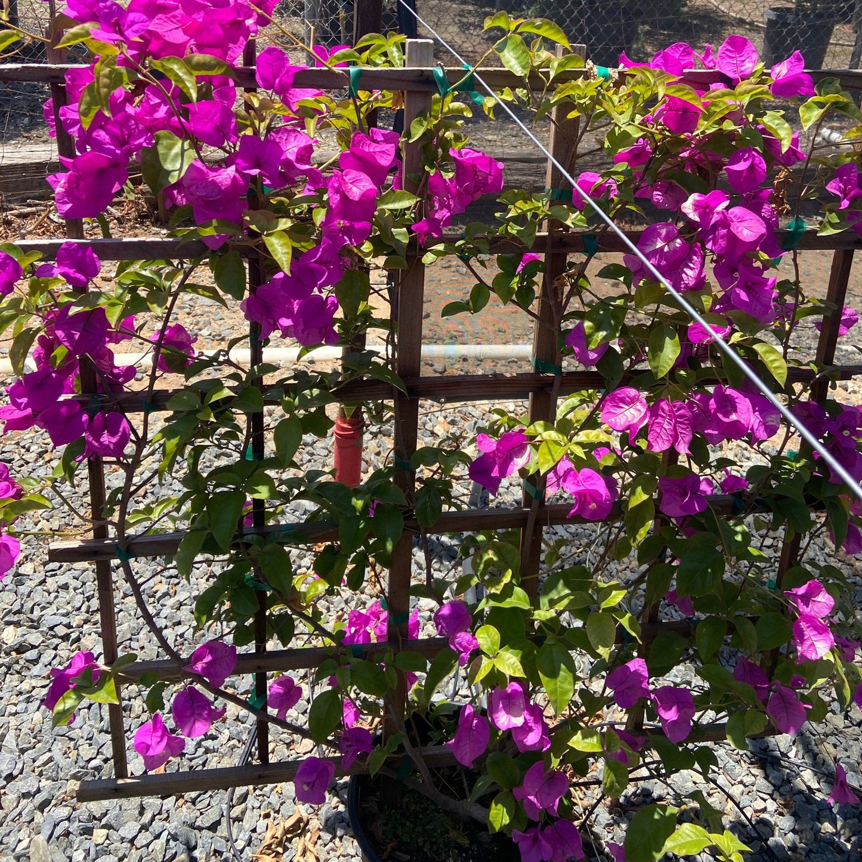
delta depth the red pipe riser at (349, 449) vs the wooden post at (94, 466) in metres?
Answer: Roughly 0.81 m.
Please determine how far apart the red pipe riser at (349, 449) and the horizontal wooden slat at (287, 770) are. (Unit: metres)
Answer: 0.78 m
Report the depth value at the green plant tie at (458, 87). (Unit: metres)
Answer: Depth: 1.94 m.
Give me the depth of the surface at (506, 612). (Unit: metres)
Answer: 2.03 m.
